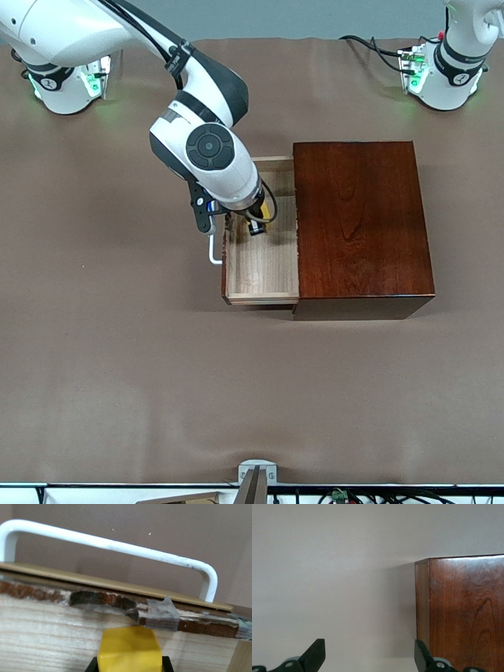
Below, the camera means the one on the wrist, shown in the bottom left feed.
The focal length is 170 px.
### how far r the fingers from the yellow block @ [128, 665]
approximately 3.1 cm

